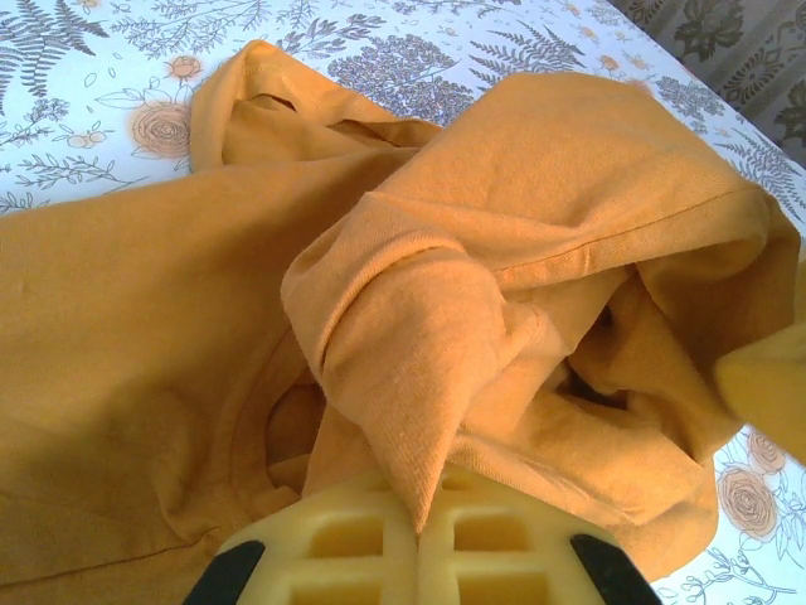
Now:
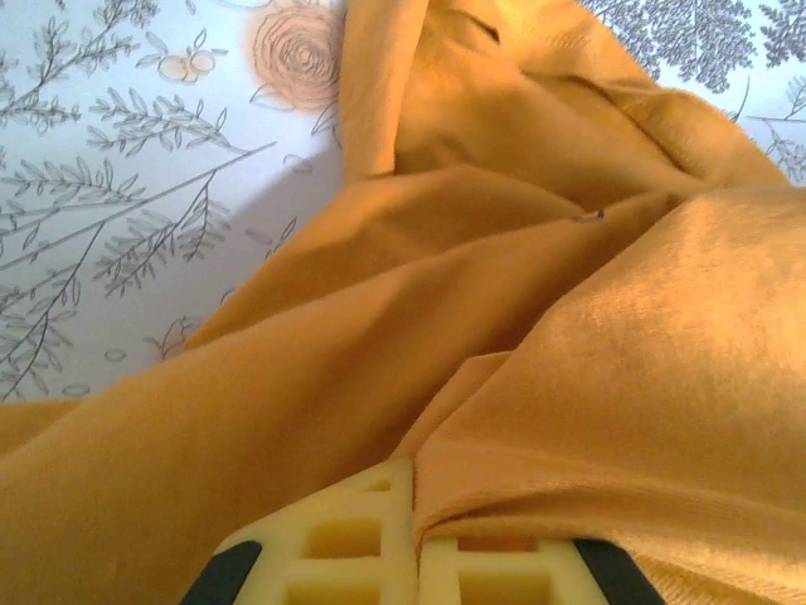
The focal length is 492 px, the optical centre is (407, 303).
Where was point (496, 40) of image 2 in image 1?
[293, 108]
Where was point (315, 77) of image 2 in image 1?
[175, 140]
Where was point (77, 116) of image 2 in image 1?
[9, 169]
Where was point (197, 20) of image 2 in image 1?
[93, 116]
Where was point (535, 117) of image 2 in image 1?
[318, 140]
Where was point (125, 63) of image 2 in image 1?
[44, 140]
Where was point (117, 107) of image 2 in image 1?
[37, 163]
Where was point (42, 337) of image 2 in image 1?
out of view
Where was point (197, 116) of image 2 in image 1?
[93, 165]
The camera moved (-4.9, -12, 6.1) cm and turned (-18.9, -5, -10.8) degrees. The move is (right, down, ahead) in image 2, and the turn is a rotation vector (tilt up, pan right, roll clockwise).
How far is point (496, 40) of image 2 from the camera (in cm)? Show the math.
Same point in image 1: (293, 108)
Lens distortion: small
Corrected for the turn = (293, 108) rotated by (18.9, 5, 10.8) degrees = (381, -131)
Shift in y = -131 - 40 = -171 px
Pixels from centre = -131 - 303 = -434 px
Depth = (focal length * move down - pixels from centre * move ahead) / shift = (492 * (-12) - (-434) * 6.1) / (-171) = (-5904 - (-2647.4)) / (-171) = -3256.6 / (-171) = 19.0 cm
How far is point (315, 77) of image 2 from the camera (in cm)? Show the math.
Same point in image 1: (175, 140)
Lens distortion: small
Corrected for the turn = (175, 140) rotated by (18.9, 5, 10.8) degrees = (241, -106)
Shift in y = -106 - 77 = -183 px
Pixels from centre = -106 - 303 = -409 px
Depth = (focal length * move down - pixels from centre * move ahead) / shift = (492 * (-12) - (-409) * 6.1) / (-183) = (-5904 - (-2494.9)) / (-183) = -3409.1 / (-183) = 18.6 cm
